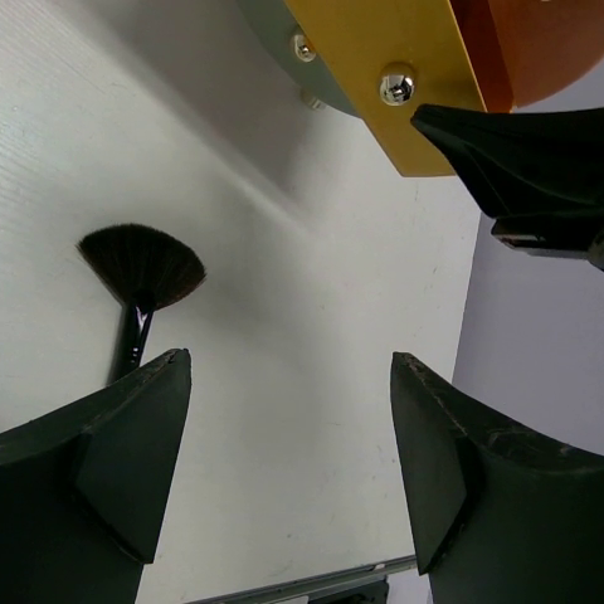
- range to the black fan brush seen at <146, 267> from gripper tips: 18.1 cm
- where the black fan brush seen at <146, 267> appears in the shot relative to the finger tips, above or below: above
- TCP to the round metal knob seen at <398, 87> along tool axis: 18.5 cm
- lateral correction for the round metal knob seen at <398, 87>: 5.5 cm right
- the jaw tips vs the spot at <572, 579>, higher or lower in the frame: higher
